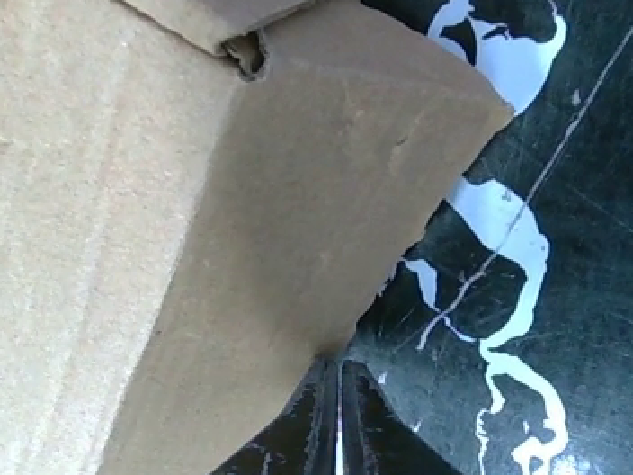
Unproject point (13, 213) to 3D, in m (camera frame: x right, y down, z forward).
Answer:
(-0.045, -0.003, 0.107)

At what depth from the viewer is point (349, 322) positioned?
0.488ft

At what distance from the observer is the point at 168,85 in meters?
0.089

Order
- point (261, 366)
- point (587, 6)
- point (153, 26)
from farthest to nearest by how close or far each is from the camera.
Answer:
point (261, 366) → point (587, 6) → point (153, 26)

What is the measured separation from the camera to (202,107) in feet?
0.288

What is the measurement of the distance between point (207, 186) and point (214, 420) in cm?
6.1

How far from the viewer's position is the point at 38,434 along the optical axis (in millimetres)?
125

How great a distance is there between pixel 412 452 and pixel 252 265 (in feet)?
0.126

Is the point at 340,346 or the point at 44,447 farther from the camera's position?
the point at 340,346

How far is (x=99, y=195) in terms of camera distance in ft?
0.326

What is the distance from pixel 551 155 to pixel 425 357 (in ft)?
0.169

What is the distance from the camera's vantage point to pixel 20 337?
0.384ft

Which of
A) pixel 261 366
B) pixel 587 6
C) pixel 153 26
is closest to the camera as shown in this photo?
pixel 153 26

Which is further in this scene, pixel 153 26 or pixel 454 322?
pixel 454 322

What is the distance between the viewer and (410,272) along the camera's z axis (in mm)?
144

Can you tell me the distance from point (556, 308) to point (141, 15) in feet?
0.302

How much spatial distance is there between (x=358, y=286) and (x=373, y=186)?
0.029m

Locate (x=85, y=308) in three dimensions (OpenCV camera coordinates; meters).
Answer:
(-0.035, 0.011, 0.109)

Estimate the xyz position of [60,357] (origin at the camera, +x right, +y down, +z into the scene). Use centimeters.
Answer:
(-4.2, 2.0, 11.5)

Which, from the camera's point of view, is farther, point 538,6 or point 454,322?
point 454,322

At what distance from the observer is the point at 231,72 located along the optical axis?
8.5cm

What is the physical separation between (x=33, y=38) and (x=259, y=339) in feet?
0.202

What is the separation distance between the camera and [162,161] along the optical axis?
9.3 centimetres
